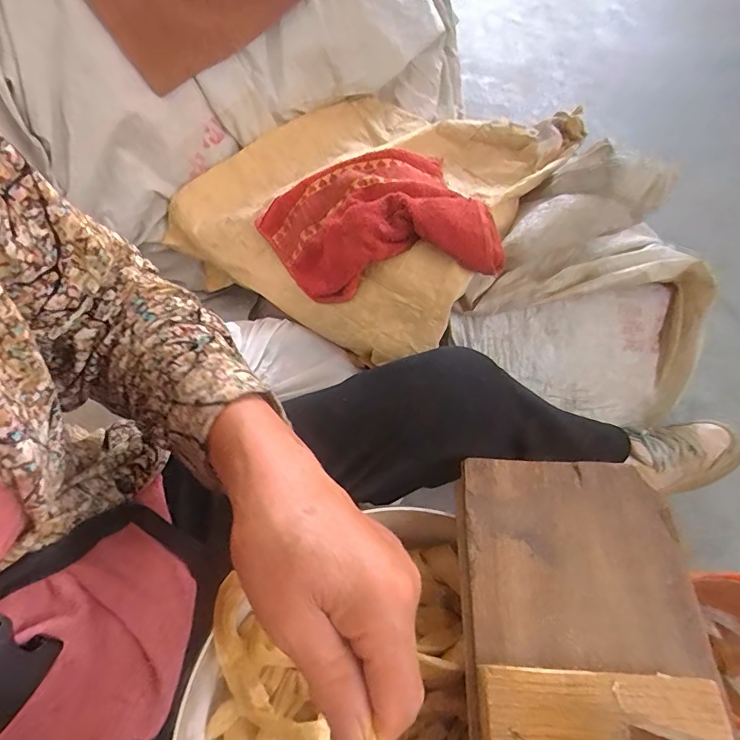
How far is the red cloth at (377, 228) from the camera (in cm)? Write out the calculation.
Edge pixels: (268, 244), (486, 204)
Actual size ~ 28.2 cm
Apparent size = sqrt((486 - 268)**2 + (244 - 204)**2) = 222 px
Focal length ~ 450 px
Distance from the camera = focal length * actual size / apparent size = 450 * 28.2 / 222 = 57.2 cm
